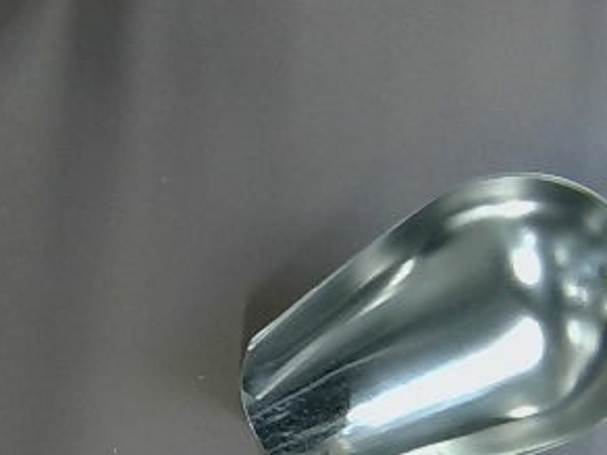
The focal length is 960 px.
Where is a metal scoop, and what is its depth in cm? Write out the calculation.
Position in the image: (489, 329)
Opposite edges: (515, 175), (587, 427)
Size in pixels = sqrt((587 - 515)**2 + (427 - 175)**2) = 262 px
Actual size ~ 9.3 cm
Distance = focal length * actual size / size in pixels = 960 * 9.3 / 262 = 34.1 cm
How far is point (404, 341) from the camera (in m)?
0.350
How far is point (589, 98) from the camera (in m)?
0.370
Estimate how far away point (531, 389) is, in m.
0.347
